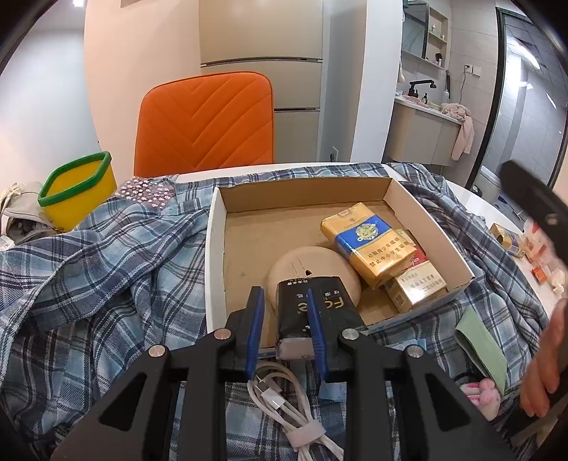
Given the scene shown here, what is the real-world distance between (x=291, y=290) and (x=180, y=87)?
1.582 ft

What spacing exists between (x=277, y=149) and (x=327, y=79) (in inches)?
30.84

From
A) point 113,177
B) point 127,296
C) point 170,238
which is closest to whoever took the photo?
point 127,296

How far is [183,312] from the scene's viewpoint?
6.69 inches

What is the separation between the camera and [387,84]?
884 millimetres

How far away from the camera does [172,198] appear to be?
29.6cm

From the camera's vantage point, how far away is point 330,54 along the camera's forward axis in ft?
3.450

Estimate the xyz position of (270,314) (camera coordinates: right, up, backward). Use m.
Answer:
(-0.010, -0.066, -0.176)

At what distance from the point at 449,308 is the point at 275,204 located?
23.9 cm

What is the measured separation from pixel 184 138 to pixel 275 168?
0.227 m

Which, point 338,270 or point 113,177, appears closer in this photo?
point 338,270

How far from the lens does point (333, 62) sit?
1.058 metres

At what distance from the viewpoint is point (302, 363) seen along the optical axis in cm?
14.7

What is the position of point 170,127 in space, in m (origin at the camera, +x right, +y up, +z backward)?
(-0.252, 0.245, -0.400)

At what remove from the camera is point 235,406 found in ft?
0.388

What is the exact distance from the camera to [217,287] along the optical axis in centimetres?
17.0

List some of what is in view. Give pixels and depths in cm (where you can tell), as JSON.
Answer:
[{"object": "orange chair", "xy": [205, 120], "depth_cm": 38.8}, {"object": "cardboard box", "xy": [213, 248], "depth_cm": 18.8}, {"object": "blue plaid shirt", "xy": [107, 265], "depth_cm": 16.1}, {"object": "red-and-white pack", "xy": [418, 283], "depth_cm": 17.0}, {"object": "coiled white cable", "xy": [284, 401]}, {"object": "black soft pack", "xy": [334, 304], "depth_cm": 13.4}]

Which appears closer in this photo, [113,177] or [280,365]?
[280,365]
